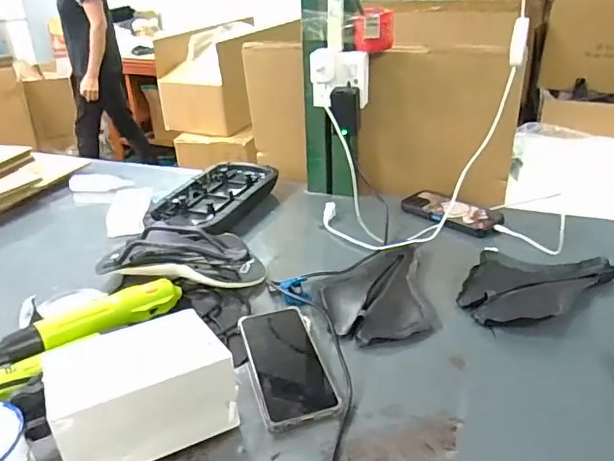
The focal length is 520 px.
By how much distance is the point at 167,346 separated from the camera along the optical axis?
49.9cm

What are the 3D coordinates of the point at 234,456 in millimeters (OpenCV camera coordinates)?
(-70, 217, 501)

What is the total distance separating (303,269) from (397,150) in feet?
0.947

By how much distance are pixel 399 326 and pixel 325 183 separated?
43.5 cm

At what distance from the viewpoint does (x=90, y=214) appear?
931 mm

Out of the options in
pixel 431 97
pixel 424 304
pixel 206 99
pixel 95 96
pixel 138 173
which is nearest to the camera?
pixel 424 304

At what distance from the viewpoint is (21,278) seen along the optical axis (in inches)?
31.19

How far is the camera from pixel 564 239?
0.786 meters

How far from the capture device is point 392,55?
0.902 meters

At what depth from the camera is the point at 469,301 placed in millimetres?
690

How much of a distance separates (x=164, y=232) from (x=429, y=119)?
0.502m

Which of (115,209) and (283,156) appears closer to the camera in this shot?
(115,209)

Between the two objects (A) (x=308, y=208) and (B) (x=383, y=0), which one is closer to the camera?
(A) (x=308, y=208)

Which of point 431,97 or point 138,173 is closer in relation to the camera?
point 431,97

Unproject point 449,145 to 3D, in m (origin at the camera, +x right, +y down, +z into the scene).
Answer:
(0.258, -0.154, 0.947)

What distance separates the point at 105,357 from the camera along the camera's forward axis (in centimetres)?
49.0

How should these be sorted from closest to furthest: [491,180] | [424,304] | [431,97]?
[424,304] < [431,97] < [491,180]

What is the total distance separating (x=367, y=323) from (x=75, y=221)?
571 mm

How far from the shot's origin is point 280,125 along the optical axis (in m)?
1.033

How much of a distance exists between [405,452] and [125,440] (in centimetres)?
26.0

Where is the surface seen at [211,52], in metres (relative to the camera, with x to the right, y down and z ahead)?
(-0.395, -0.737, 2.158)

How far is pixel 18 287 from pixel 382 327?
1.765ft

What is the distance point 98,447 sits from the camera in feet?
1.497
